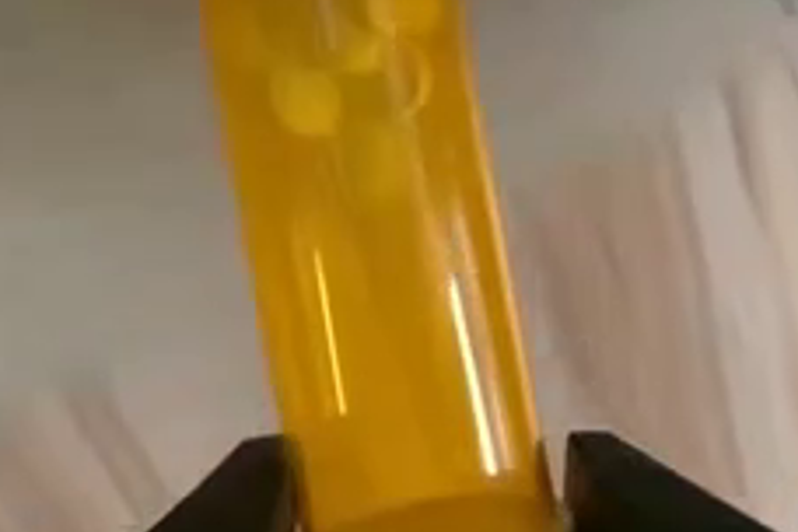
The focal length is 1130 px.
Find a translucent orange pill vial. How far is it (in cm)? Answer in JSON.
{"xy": [432, 530], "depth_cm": 9.4}
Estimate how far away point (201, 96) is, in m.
0.132
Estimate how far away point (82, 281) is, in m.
0.140
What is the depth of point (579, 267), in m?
0.205
